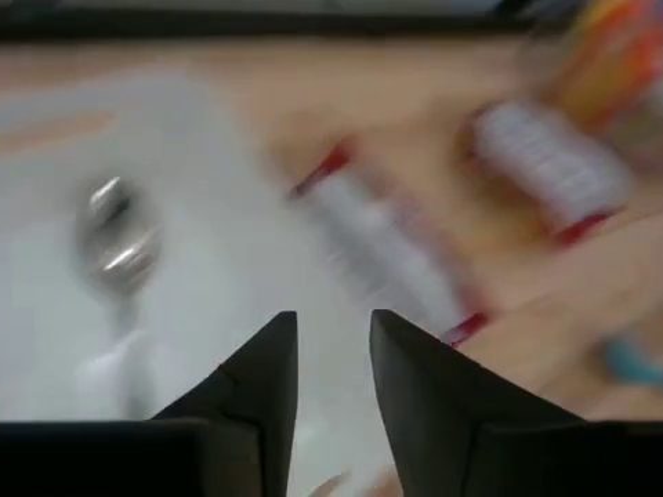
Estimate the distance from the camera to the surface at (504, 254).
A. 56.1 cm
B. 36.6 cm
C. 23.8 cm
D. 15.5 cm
B
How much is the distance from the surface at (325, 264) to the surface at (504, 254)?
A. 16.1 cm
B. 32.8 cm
A
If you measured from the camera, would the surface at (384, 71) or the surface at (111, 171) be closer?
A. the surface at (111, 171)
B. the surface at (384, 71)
A
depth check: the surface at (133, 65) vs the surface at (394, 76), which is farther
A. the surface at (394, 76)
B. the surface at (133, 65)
A
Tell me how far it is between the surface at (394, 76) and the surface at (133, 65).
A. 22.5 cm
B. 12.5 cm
A
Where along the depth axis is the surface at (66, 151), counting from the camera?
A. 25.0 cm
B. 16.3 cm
A
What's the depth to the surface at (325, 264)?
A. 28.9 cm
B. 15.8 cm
A
